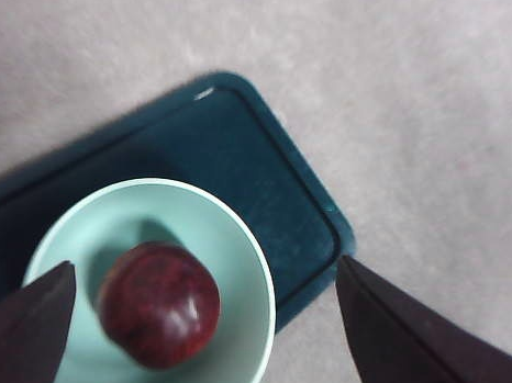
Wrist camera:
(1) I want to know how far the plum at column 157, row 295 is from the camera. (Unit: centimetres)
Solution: 23.8cm from the camera.
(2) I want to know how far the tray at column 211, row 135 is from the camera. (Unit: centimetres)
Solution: 33.6cm from the camera.
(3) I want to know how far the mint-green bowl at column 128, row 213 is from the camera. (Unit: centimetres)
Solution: 27.9cm from the camera.
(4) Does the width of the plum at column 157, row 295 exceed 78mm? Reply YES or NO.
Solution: NO
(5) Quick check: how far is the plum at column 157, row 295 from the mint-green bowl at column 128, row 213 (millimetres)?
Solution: Roughly 57mm.
